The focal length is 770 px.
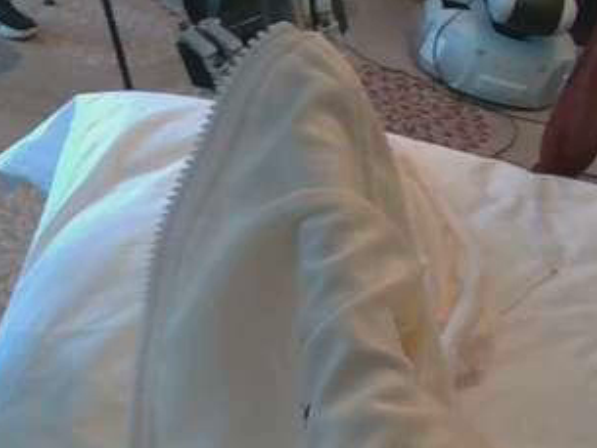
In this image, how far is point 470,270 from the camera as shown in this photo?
2.661 ft

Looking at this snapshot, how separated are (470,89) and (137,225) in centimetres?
209.3

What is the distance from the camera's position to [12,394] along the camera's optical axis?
63.9cm

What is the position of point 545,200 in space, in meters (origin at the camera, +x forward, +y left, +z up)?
(0.982, -0.319, 0.030)

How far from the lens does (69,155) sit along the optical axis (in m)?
0.910

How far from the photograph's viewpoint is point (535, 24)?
8.380 feet

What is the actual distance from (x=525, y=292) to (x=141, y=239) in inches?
16.14

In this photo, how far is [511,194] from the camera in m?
0.977

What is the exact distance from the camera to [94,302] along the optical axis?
0.719 meters

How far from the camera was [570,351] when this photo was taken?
2.479ft

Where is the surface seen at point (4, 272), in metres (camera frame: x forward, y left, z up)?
(1.575, 0.588, -0.102)

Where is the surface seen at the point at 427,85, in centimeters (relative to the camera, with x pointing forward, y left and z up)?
(277.0, -46.2, 48.8)

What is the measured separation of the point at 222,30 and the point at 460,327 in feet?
1.340

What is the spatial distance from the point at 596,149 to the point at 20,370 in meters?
0.909

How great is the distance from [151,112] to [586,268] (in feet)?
1.799

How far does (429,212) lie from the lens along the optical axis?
0.900 metres

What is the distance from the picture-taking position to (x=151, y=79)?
2.385 metres

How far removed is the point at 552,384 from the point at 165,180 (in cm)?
46.5
